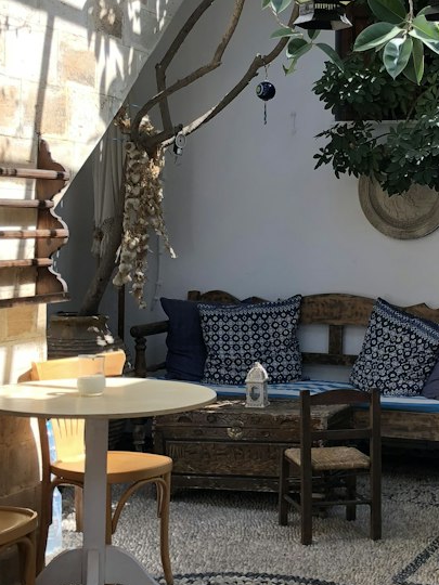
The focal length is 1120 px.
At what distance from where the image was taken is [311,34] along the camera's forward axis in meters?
6.18

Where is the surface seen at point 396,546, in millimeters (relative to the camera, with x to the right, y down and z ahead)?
(807, 1160, 5119)

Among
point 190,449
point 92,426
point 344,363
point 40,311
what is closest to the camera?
point 92,426

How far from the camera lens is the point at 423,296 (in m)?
7.08

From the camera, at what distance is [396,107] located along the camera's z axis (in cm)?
685

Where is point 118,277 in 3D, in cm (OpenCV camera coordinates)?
(-57, -9, 649)

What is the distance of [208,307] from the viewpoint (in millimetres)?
7317

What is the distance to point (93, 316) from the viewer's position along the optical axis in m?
6.51

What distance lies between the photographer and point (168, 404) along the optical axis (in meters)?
3.94

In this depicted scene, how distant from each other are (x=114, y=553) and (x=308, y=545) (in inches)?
51.2

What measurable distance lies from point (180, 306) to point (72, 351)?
122 cm

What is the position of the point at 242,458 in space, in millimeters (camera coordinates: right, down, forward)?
(123, 866, 5919)

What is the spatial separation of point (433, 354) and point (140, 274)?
1.79m

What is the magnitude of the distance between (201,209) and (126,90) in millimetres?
2480

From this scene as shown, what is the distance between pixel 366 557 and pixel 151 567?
94cm

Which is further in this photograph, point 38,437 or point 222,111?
point 222,111

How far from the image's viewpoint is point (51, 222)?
4.76m

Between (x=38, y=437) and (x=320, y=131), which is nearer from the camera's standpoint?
(x=38, y=437)

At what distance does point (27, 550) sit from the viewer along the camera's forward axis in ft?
12.4

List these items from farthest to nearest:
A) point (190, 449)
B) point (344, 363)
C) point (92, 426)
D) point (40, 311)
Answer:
point (344, 363), point (190, 449), point (40, 311), point (92, 426)

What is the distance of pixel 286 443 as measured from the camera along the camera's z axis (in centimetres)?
584

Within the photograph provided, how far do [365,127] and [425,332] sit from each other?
132 centimetres

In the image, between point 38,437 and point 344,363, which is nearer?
point 38,437
